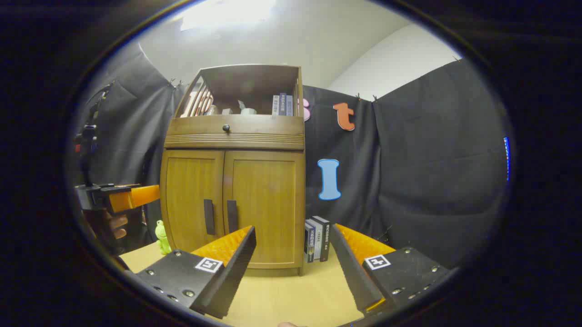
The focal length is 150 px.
the point at 363,144 depth value = 45.2 in
distance from camera to the brown wooden shoe cabinet at 234,190 = 18.7 in
the point at 177,213 z distance from camera = 15.8 in
the point at 354,214 distance from viewpoint = 42.8 in
front-most of the point at 401,195, the point at 269,129 = The point at 269,129
the point at 402,164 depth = 32.5 in
depth of the point at 200,197 = 17.4 in
